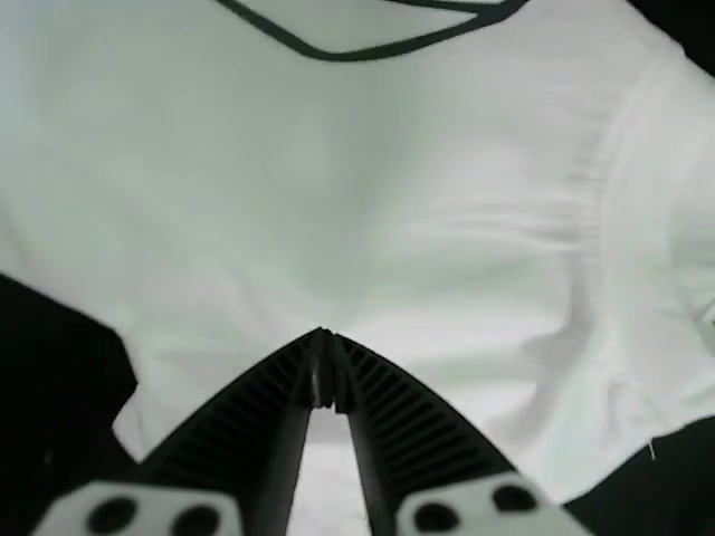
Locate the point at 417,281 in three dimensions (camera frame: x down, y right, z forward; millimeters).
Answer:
(7, 21, 163)

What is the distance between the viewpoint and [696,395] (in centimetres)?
17.8

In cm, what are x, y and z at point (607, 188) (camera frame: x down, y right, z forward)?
(-2.3, 7.9, 15.8)

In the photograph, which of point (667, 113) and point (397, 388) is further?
point (667, 113)

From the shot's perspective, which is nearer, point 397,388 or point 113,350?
point 397,388

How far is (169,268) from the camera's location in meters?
0.160

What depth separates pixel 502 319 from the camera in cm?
16.7

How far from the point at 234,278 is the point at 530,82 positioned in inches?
4.24

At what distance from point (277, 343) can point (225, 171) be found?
58 mm

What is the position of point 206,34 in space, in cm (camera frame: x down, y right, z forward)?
(-6.4, -4.1, 14.5)

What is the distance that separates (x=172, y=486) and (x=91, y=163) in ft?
0.356

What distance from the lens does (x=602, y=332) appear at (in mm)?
171

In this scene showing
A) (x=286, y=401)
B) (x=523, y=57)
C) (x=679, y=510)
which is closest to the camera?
(x=286, y=401)

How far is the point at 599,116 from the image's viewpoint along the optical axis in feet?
0.502

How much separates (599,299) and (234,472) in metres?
0.133

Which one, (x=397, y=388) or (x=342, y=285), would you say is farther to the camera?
(x=342, y=285)

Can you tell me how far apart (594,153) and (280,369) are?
0.114 m

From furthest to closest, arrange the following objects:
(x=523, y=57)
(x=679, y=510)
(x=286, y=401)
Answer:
(x=679, y=510), (x=523, y=57), (x=286, y=401)

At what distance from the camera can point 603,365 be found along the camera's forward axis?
0.569 ft

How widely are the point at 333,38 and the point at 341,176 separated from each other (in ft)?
0.128

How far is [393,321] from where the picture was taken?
0.545 ft

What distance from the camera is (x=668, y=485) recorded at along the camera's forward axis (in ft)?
0.611

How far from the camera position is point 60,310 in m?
0.163
